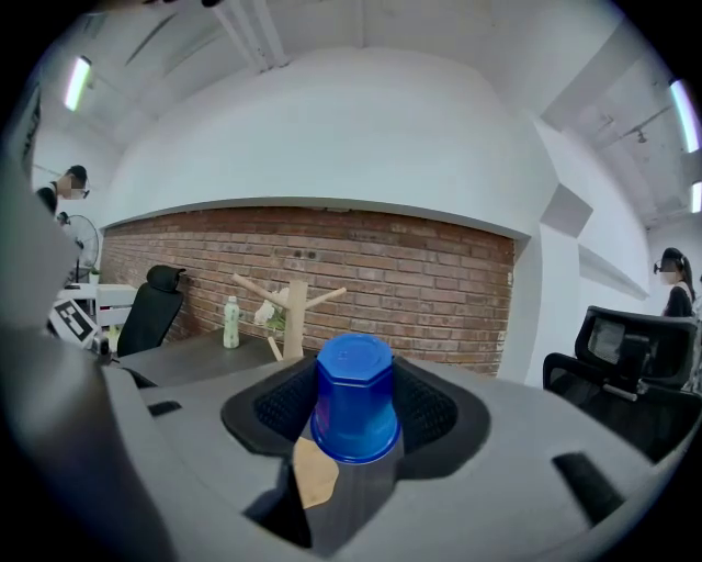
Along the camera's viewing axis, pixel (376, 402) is 92 millimeters out.
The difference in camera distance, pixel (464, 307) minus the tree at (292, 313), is 525 millimeters.
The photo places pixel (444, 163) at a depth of 601 millimeters.
